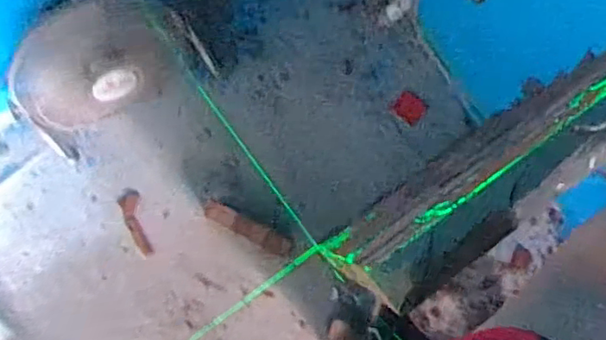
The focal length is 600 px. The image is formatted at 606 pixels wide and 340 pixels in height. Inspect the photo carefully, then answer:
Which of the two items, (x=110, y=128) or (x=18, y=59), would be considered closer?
(x=18, y=59)

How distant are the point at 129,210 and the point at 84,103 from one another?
11.03 inches

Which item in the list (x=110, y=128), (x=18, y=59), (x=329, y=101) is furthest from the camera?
(x=329, y=101)

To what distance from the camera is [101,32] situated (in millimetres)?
1230

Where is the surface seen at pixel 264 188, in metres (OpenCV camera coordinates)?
(-0.092, 0.045, 1.431)

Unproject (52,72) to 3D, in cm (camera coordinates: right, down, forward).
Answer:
(-50.7, -19.8, 120.3)

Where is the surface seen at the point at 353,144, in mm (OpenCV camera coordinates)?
(126, -63, 1480)

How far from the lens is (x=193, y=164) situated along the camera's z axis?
141.6 centimetres

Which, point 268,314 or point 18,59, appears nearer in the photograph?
point 18,59

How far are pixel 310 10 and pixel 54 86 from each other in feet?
2.046

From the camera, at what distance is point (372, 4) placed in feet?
4.866

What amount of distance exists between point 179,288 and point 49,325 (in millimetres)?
334

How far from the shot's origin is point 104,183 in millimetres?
1404

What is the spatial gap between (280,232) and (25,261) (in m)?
0.596

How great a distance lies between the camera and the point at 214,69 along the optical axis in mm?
1403

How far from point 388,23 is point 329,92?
0.756ft

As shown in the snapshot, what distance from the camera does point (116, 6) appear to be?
122.4 centimetres

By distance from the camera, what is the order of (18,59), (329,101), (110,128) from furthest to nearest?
1. (329,101)
2. (110,128)
3. (18,59)

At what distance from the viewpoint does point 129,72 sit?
1.289m

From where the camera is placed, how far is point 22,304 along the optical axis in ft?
4.609

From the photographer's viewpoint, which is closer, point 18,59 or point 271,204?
point 18,59

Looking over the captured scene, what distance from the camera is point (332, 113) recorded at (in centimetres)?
149.1

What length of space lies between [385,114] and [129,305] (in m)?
0.806
